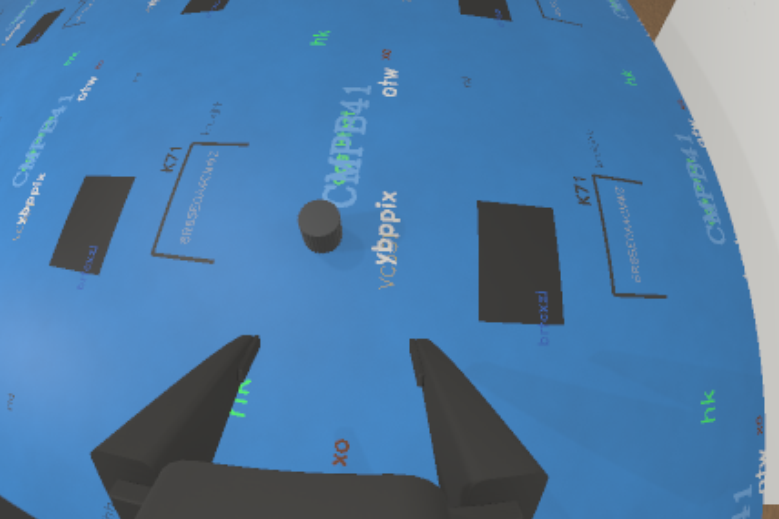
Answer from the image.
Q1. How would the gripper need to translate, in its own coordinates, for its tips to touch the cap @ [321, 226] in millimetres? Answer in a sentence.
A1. Move the gripper 11 mm left, 33 mm up and 71 mm forward.

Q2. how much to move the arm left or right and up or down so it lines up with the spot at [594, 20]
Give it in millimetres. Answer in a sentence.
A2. Jog 267 mm right and 228 mm up.

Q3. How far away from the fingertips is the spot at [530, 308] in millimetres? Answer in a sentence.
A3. The fingertips are 124 mm from the spot at [530, 308].

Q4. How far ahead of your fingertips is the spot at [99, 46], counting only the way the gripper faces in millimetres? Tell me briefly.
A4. 247 mm in the pointing direction.

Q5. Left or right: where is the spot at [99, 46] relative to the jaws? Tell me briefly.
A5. Left for the spot at [99, 46].

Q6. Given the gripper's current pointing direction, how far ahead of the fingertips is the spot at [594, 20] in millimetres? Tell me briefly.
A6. Approx. 252 mm.

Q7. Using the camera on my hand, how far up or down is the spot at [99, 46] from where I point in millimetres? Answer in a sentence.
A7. Offset is 203 mm up.

